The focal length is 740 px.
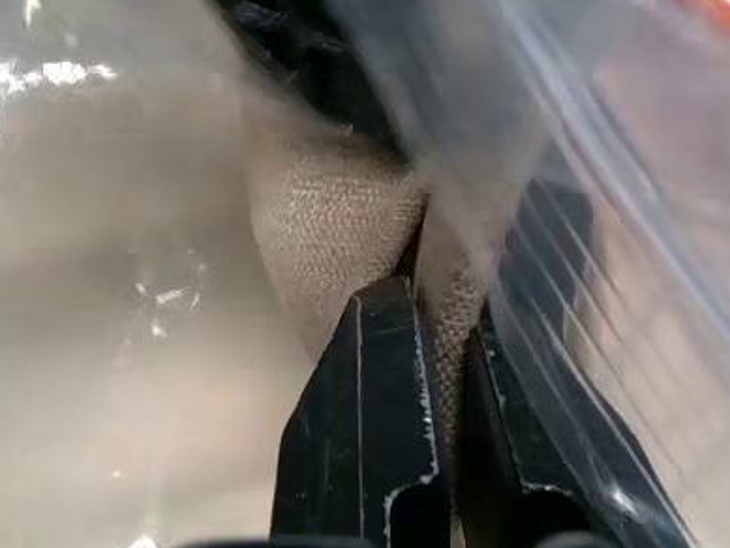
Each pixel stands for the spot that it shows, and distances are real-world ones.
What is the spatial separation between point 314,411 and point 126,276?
11.5 centimetres

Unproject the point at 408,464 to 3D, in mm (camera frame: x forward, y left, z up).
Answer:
(64, -4, -17)

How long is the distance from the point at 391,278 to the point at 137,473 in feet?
0.313

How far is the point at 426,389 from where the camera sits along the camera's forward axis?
72 mm

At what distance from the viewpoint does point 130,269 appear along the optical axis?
0.173 metres

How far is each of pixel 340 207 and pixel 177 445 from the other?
88 millimetres

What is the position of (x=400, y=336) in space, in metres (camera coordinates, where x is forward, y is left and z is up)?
(0.077, -0.004, -0.007)

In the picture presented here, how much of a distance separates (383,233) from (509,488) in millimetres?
44

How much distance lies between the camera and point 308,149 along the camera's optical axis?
0.344 ft

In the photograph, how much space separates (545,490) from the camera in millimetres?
63

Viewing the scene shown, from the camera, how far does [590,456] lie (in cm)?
6.5

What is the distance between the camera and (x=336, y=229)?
0.334 ft

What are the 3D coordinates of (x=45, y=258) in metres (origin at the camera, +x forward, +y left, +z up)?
(0.168, 0.072, 0.004)

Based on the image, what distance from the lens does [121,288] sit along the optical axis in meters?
0.172

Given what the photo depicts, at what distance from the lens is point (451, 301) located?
0.082 m

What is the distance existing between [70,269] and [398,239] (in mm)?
101

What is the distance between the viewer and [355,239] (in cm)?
10.1
